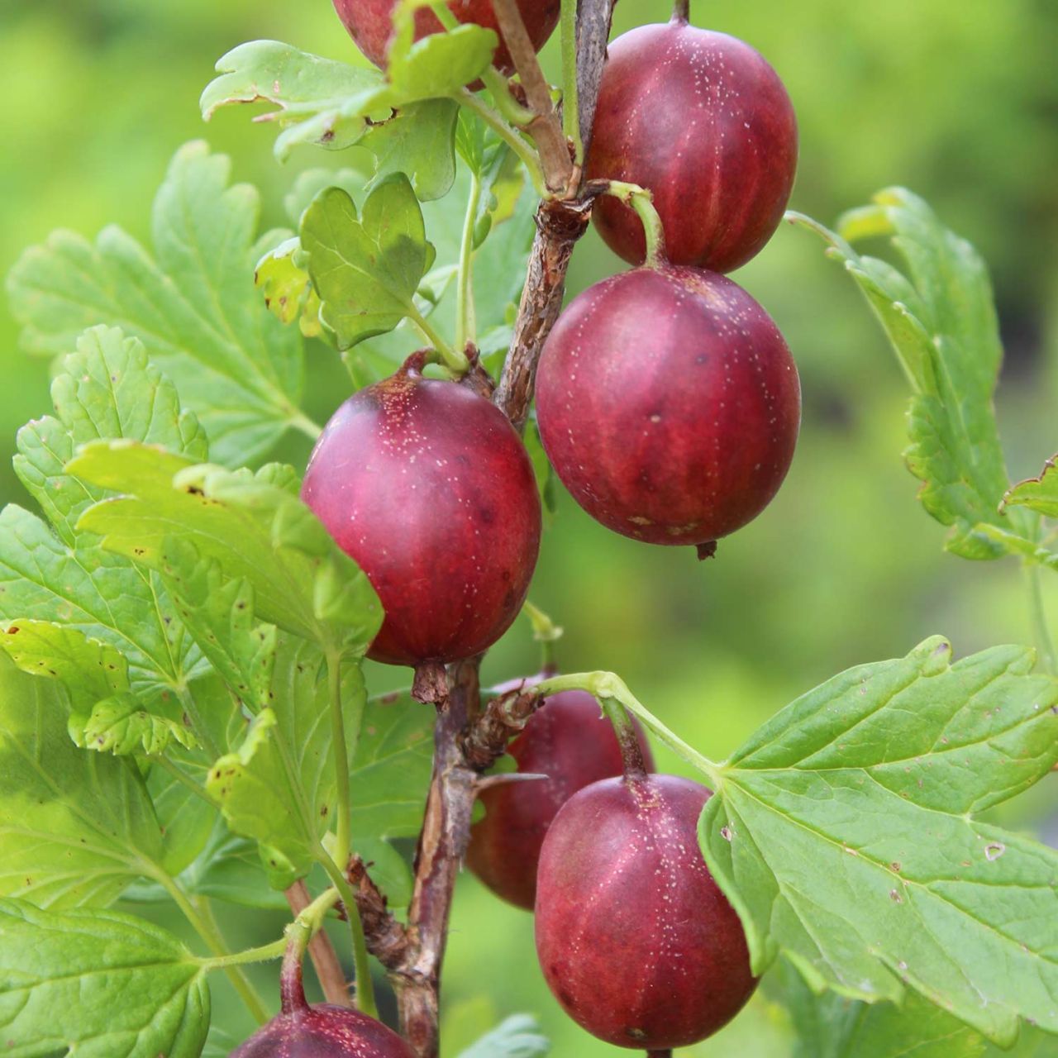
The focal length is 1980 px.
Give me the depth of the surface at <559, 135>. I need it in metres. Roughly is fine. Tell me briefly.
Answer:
The depth is 0.16 metres.
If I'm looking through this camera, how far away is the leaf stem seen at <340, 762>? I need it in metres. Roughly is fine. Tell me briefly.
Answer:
Roughly 0.16 metres.
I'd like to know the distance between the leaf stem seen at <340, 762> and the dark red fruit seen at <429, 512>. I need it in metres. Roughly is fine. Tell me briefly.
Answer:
Roughly 0.02 metres.
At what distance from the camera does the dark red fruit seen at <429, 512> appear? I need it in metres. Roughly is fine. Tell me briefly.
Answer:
About 0.15 metres.
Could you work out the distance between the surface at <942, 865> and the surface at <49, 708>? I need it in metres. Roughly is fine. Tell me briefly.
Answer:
Approximately 0.07 metres.
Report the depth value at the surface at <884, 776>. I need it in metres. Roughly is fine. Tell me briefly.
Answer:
0.16 metres or so.
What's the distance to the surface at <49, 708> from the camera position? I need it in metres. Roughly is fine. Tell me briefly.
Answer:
That's 0.16 metres.
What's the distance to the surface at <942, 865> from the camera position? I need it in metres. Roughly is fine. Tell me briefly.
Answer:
About 0.16 metres.
